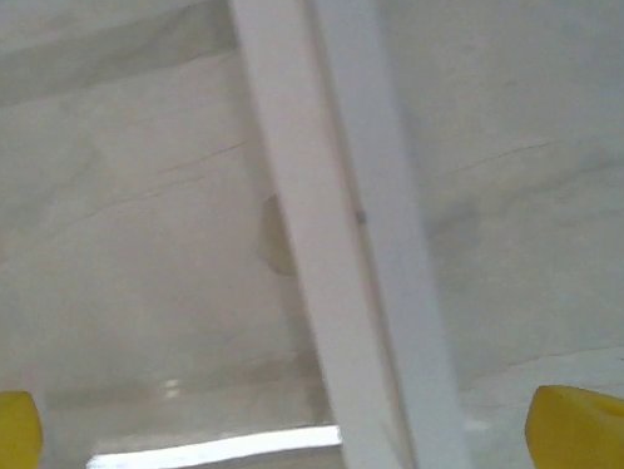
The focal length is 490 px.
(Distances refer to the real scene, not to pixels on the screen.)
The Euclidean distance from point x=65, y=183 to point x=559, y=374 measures 20.7cm.
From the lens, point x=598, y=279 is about 18.1cm away.
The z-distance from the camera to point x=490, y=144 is 17.7cm.
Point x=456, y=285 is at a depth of 18.7cm.
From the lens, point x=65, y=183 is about 19.8cm away.
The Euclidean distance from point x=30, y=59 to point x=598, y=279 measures 23.2cm.
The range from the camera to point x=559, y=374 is 18.9cm.
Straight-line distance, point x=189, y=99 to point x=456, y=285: 12.3cm.
